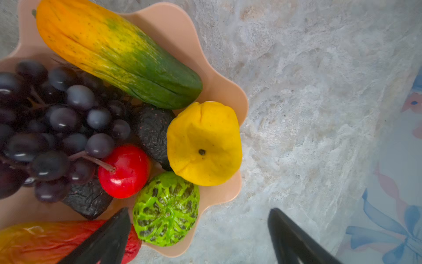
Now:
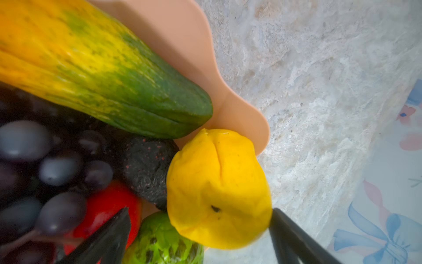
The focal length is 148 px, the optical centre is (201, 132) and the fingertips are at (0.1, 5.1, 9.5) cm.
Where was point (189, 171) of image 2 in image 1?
[180, 120]
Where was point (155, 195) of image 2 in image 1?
[160, 153]
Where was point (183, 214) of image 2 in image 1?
[177, 153]
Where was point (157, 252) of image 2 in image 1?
[161, 189]
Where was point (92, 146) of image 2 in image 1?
[117, 110]
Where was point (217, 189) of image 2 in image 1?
[196, 127]
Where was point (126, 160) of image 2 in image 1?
[139, 123]
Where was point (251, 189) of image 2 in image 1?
[220, 129]
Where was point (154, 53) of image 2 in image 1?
[157, 45]
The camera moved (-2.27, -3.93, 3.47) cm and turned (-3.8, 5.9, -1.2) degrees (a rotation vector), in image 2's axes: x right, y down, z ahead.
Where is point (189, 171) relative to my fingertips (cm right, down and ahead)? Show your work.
Same point in image 1: (180, 120)
Lens distortion: small
Without the rotation = (180, 120) rotated by (3.8, -5.9, 1.2) degrees = (164, 109)
Parallax in y = 109 − 171 = -62 px
Pixels from centre = 109 − 132 = -23 px
Depth = (focal length × move down − pixels from centre × move ahead) / parallax = (148 × (-3.93) − (-23) × 3.47) / (-62) = (-581.64 − (-79.81)) / (-62) = -501.83 / (-62) = 8.1 cm
Right of the camera = (x − centre x) × depth / focal length = (189 − 201) × 8.1 / 148 = -0.7 cm
Down from the camera = (y − centre y) × depth / focal length = (171 − 132) × 8.1 / 148 = 2.1 cm
From the fingertips = (right, down, depth) − fingertips = (-0.7, 2.1, 8.1) − (0.1, 5.1, 9.5) = (-0.8, -3.0, -1.4) cm
Between the fingers? no
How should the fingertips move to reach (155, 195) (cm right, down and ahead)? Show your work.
Same point in image 1: (160, 153)
Lens distortion: small
Without the rotation = (160, 153) rotated by (3.8, -5.9, 1.2) degrees = (143, 143)
Parallax in y = 143 − 195 = -52 px
Pixels from centre = 143 − 132 = 11 px
Depth = (focal length × move down − pixels from centre × move ahead) / parallax = (148 × (-3.93) − 11 × 3.47) / (-52) = (-581.64 − 38.17) / (-52) = -619.81 / (-52) = 11.9 cm
Right of the camera ≈ -3.7 cm
Down from the camera ≈ 4.8 cm
From the fingertips = (right, down, depth) − fingertips = (-3.7, 4.8, 11.9) − (0.1, 5.1, 9.5) = (-3.8, -0.3, 2.4) cm
Between the fingers? no
